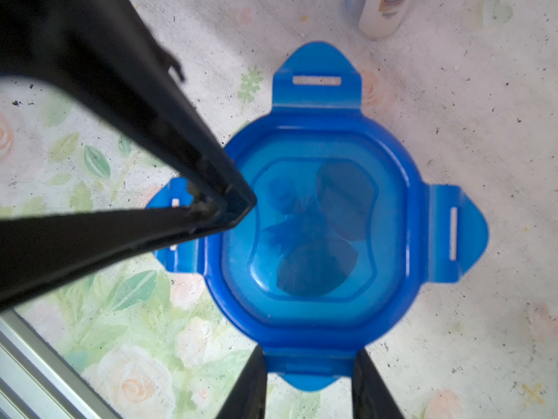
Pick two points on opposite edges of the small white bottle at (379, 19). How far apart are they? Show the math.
Actual size ≈ 4.2 cm
Endpoints: (359, 19), (402, 19)
Apparent size = 402 − 359 = 43 px
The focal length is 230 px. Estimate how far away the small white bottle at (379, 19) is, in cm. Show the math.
Depth = focal length × actual size / apparent size = 230 × 4.2 / 43 = 22.5 cm
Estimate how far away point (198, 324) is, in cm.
22.8
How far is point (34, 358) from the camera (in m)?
0.226
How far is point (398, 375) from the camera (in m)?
0.229
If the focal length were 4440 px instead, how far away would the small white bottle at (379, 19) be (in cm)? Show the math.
Depth = focal length × actual size / apparent size = 4440 × 4.2 / 43 = 433.7 cm
